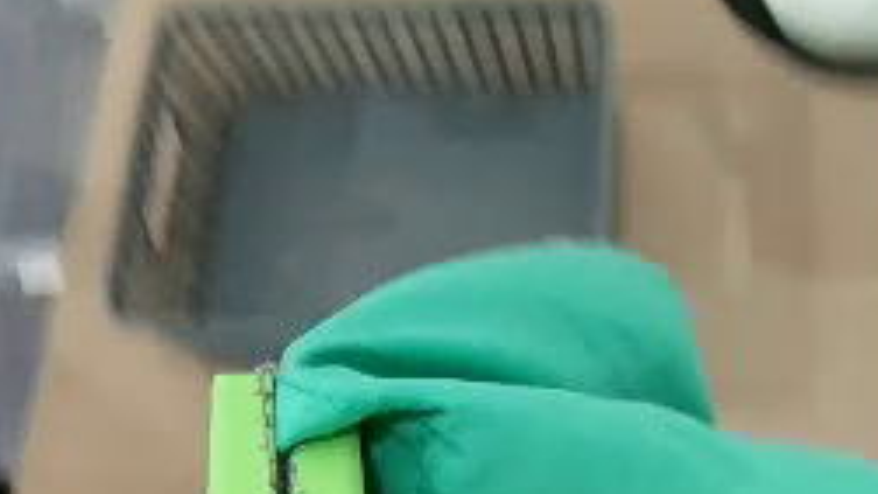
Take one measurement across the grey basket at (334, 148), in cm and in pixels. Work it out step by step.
Physical size ≈ 32.2 cm
Edge pixels: (128, 188), (610, 174)
Size in the image = √((610 − 128)² + (188 − 174)²) = 482 px
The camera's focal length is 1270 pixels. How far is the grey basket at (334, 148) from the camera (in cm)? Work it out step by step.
Depth = focal length × physical size ÷ size in the image = 1270 × 32.2 ÷ 482 = 84.8 cm
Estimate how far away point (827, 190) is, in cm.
79.9
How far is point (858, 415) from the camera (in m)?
0.73
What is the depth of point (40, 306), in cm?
194.0
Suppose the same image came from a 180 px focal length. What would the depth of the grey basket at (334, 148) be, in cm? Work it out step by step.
Depth = focal length × physical size ÷ size in the image = 180 × 32.2 ÷ 482 = 12.0 cm
